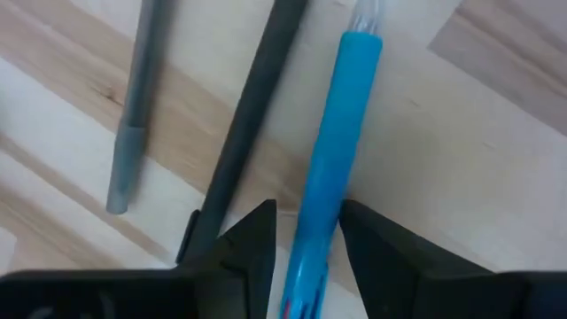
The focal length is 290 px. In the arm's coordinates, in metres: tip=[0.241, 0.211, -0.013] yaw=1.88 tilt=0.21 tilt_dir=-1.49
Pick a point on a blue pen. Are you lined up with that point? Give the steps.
Blue pen: pixel (361, 41)
Going straight down, the gripper lands at: (313, 211)
Gap right in the image ≈ 0.013 m
Gap up in the image ≈ 0.059 m
Image right, in the arm's axes = (cos(yaw), sin(yaw)) = (cos(1.88), sin(1.88)) = (-0.304, 0.953)
Image up, in the arm's axes = (-sin(yaw), cos(yaw)) = (-0.953, -0.304)
Move = gap right * image right + gap up * image up = 0.013 * (-0.304, 0.953) + 0.059 * (-0.953, -0.304) = (-0.060, -0.006) m
New position = tip + move = (0.241, 0.211) + (-0.060, -0.006) = (0.181, 0.205) m
Length of the move = sqrt((-0.060)^2 + (-0.006)^2) = 0.060 m
Lined up (within 0.02 m)? 0.060 >= 0.02, so no
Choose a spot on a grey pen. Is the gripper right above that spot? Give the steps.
Grey pen: pixel (128, 144)
Going straight down, the gripper lands at: (313, 211)
Gap right in the image ≈ -0.076 m
Gap up in the image ≈ 0.022 m
Image right, in the arm's axes = (cos(yaw), sin(yaw)) = (cos(1.88), sin(1.88)) = (-0.304, 0.953)
Image up, in the arm's axes = (-sin(yaw), cos(yaw)) = (-0.953, -0.304)
Move = gap right * image right + gap up * image up = -0.076 * (-0.304, 0.953) + 0.022 * (-0.953, -0.304) = (0.002, -0.079) m
New position = tip + move = (0.241, 0.211) + (0.002, -0.079) = (0.243, 0.132) m
Length of the move = sqrt(0.002^2 + (-0.079)^2) = 0.079 m
Lined up (within 0.02 m)? 0.079 >= 0.02, so no
